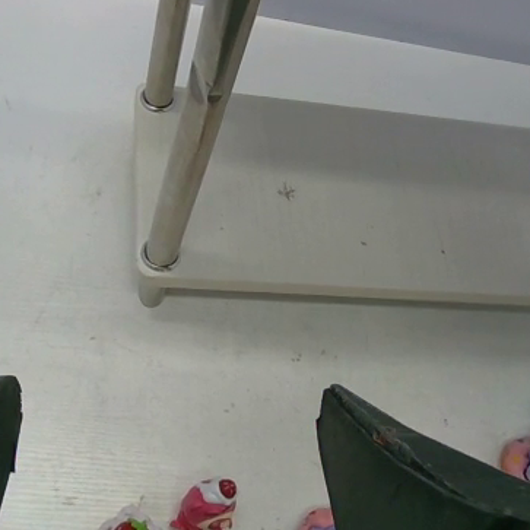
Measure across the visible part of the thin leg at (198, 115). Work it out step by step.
True span ≈ 2.2 cm
Edge pixels: (181, 111), (221, 122)
Apparent span = √((221 - 181)² + (122 - 111)²) = 41 px
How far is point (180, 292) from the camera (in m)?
0.505
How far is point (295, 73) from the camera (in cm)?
64.3
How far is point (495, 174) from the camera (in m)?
0.545
